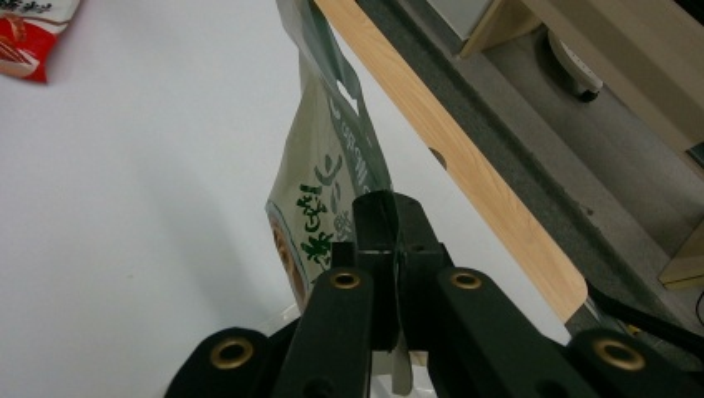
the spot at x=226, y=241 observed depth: 33.9 centimetres
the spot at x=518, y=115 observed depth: 149.3 centimetres
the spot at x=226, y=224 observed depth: 34.5 centimetres
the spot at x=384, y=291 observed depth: 8.3 centimetres
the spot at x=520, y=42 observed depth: 173.4 centimetres
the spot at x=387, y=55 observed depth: 54.1 centimetres
